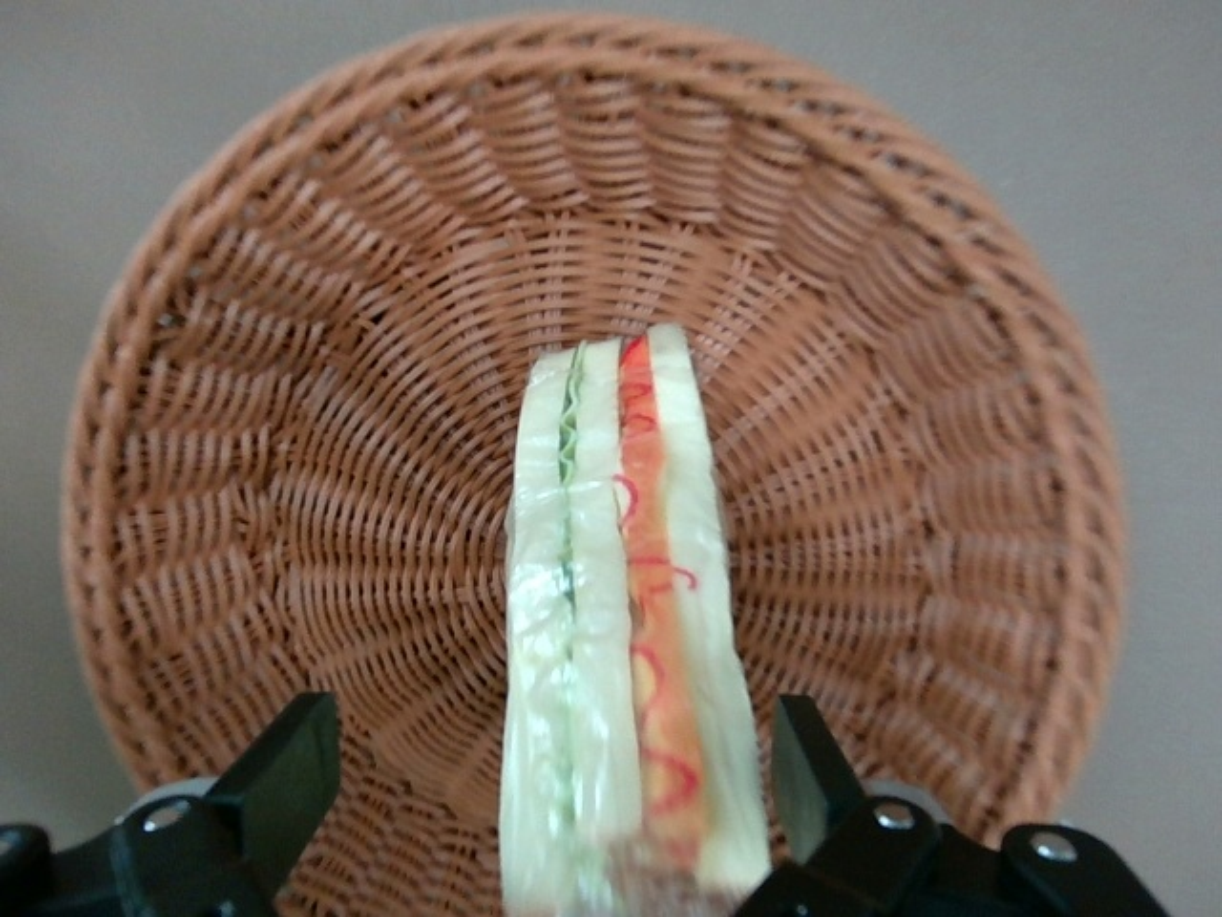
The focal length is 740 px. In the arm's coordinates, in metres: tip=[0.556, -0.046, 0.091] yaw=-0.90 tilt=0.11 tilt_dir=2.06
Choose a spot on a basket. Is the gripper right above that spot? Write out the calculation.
Basket: at (289, 442)
Spot straight below the gripper: (561, 705)
Gap right in the picture ≈ -0.105 m
Gap up in the picture ≈ 0.049 m
Picture right, in the arm's axes = (cos(yaw), sin(yaw)) = (cos(-0.90), sin(-0.90)) = (0.622, -0.783)
Picture up, in the arm's axes = (-sin(yaw), cos(yaw)) = (0.783, 0.622)
Move = gap right · picture right + gap up · picture up = -0.105 · (0.622, -0.783) + 0.049 · (0.783, 0.622) = (-0.027, 0.113) m
Goal = tip + move = (0.556, -0.046) + (-0.027, 0.113) = (0.529, 0.067) m
Length of the move = √((-0.027)² + 0.113²) = 0.116 m
Lined up (within 0.02 m)? 0.116 ≥ 0.02, so no
